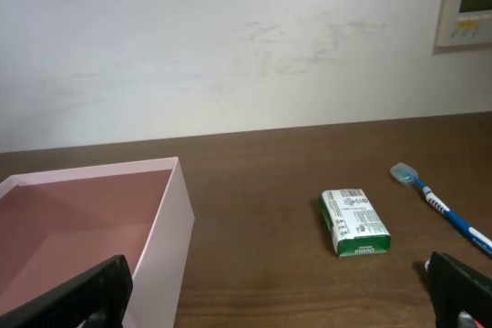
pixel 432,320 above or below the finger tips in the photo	Below
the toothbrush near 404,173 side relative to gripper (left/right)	Right
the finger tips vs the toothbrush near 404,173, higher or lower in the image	Lower
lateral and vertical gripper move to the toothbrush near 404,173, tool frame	0.188 metres right and 0.118 metres down
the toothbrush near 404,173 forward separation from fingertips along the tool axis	0.307 metres
